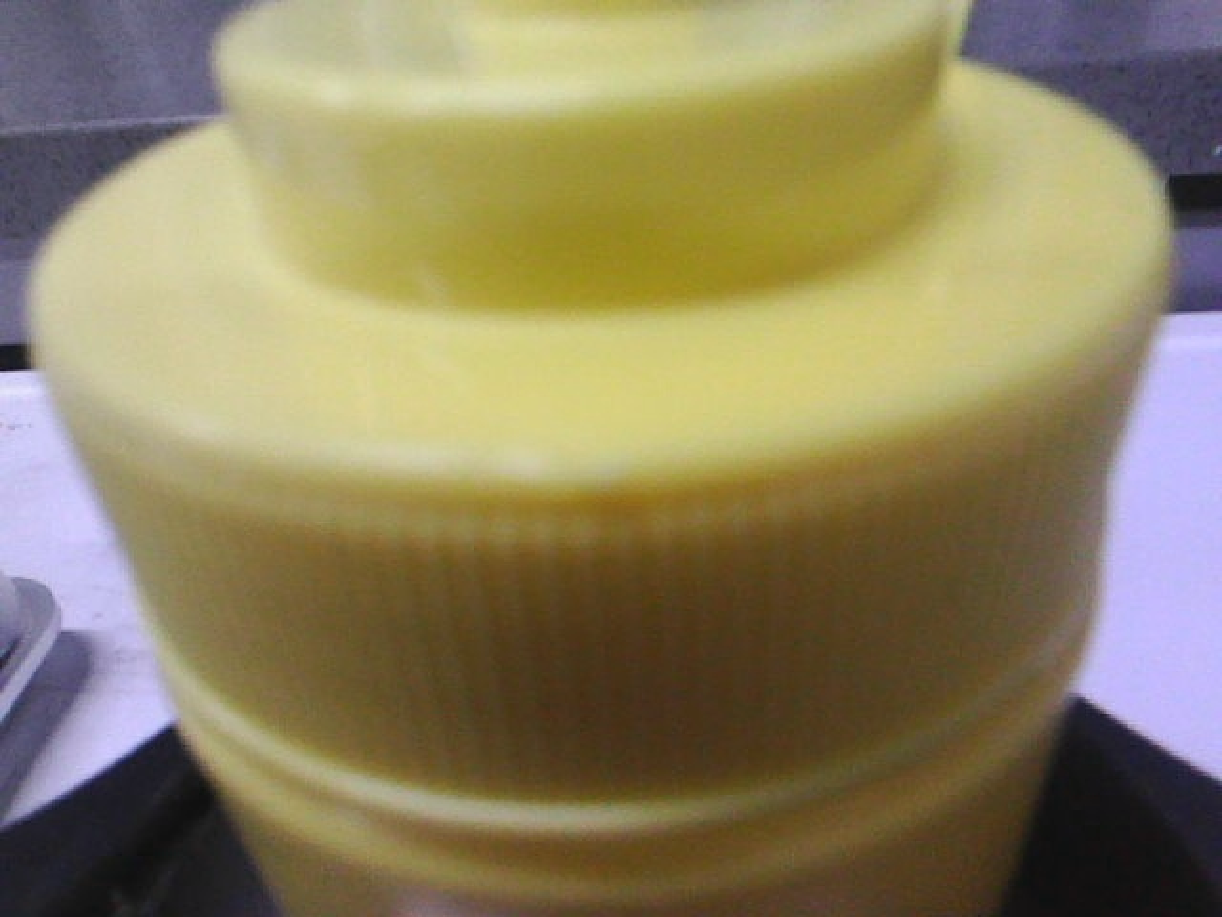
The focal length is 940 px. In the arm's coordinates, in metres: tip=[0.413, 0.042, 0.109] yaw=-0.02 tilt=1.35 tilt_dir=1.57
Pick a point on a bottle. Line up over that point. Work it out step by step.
Bottle: pixel (592, 402)
Where the gripper would land: (629, 695)
Gap right in the image ≈ -0.001 m
Gap up in the image ≈ 0.020 m
Image right, in the arm's axes = (cos(yaw), sin(yaw)) = (cos(-0.02), sin(-0.02)) = (1.000, -0.020)
Image up, in the arm's axes = (-sin(yaw), cos(yaw)) = (0.020, 1.000)
Move = gap right × image right + gap up × image up = -0.001 × (1.000, -0.020) + 0.020 × (0.020, 1.000) = (-0.001, 0.020) m
Goal = tip + move = (0.413, 0.042) + (-0.001, 0.020) = (0.412, 0.062) m
Distance to move = √((-0.001)² + 0.020²) = 0.02002 m
Lined up already (within 0.02 m)? 0.02002 ≥ 0.02, so no
